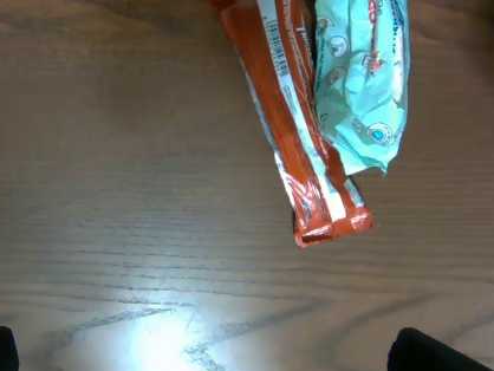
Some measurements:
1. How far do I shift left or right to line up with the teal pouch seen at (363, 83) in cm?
9.0 centimetres to the right, roughly.
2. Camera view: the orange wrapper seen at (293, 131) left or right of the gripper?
Right, I think.
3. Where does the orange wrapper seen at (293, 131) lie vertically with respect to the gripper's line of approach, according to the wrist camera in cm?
You need 1.5 centimetres up.
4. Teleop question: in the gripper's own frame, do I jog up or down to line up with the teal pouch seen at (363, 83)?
It's up.
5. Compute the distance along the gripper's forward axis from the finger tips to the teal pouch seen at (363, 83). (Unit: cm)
It's 15.1 centimetres.
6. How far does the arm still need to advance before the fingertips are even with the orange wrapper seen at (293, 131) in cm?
About 15.7 centimetres.
